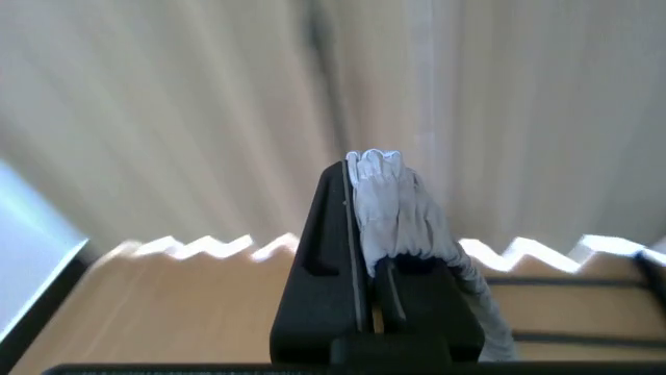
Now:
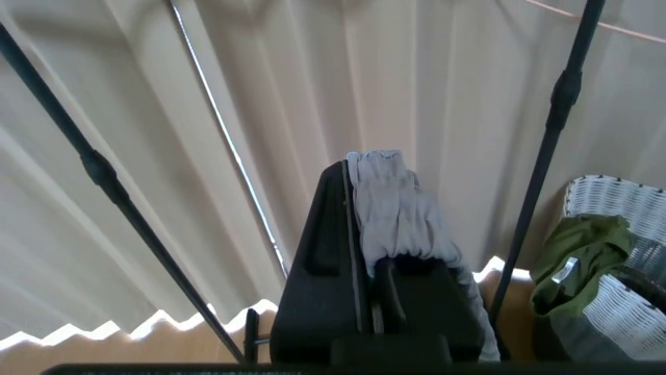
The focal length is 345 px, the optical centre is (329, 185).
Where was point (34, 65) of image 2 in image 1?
out of view
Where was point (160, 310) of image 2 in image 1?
[285, 237]
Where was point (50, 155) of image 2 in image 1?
[239, 42]
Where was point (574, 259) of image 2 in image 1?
out of view
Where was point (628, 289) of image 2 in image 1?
out of view
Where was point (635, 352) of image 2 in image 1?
out of view
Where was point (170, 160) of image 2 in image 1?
[346, 59]
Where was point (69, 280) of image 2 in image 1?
[218, 188]
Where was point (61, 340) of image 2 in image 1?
[196, 249]
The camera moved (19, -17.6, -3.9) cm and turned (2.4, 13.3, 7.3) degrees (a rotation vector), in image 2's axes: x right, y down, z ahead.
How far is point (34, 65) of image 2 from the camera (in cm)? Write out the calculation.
Match in image 1: out of view, so can't triangulate
Estimated depth ≈ 55.4 cm
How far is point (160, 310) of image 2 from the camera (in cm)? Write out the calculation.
Match in image 1: (285, 237)
Lens distortion: small
With the camera's turn undone = (285, 237) rotated by (-2.4, -13.3, -7.3) degrees = (208, 266)
Parallax in x = 208 - 160 = 48 px
Pixels from centre = 208 - 329 = -121 px
Depth = (focal length × move right - pixels from centre × move ahead) / parallax = (345 × 19 - (-121) × (-3.9)) / 48 = (6555 - 471.9) / 48 = 6083.1 / 48 = 126.7 cm
